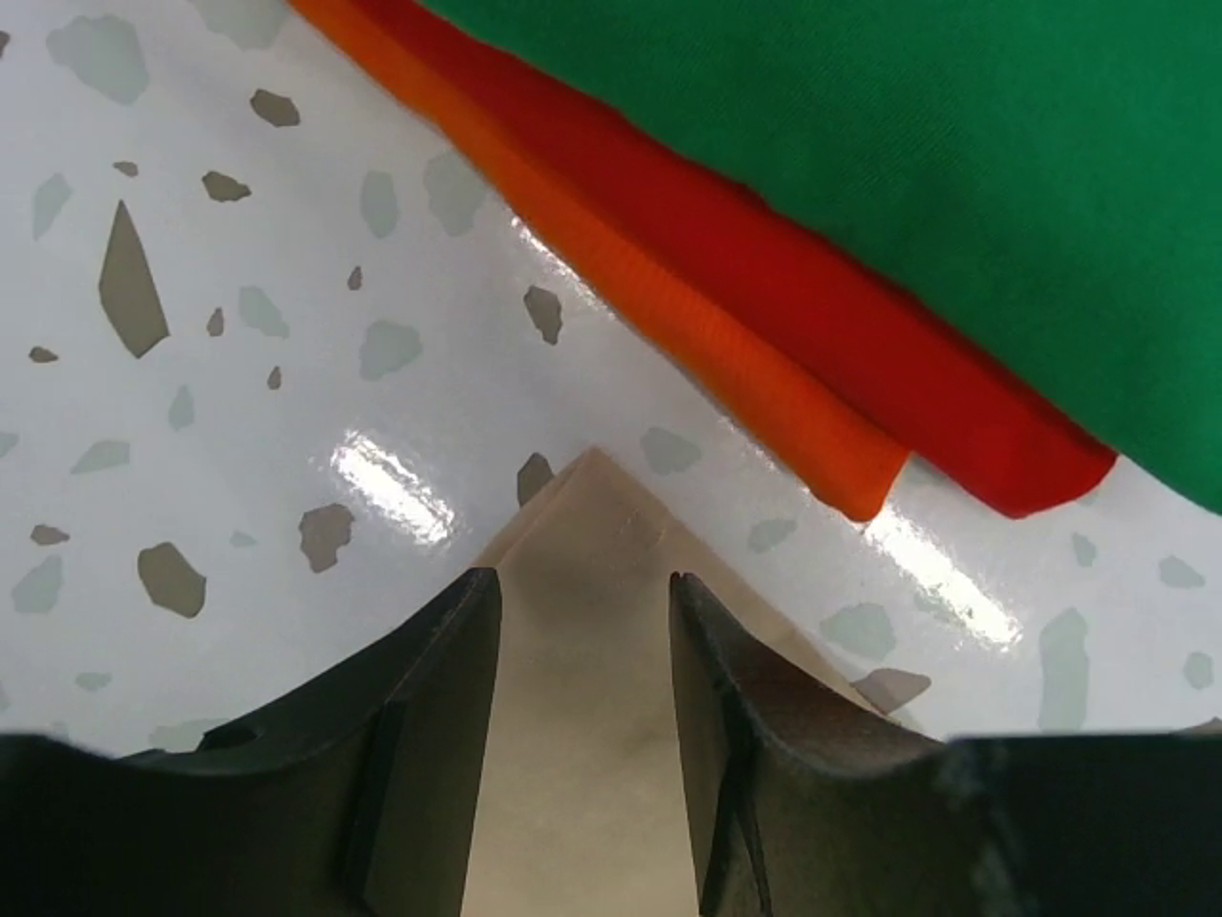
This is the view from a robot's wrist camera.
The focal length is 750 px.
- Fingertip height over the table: 23 mm
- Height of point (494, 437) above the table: 0 mm
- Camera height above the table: 166 mm
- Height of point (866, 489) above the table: 24 mm
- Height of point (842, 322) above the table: 35 mm
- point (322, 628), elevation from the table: 0 mm
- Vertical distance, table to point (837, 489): 23 mm
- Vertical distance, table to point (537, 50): 62 mm
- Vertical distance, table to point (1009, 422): 32 mm
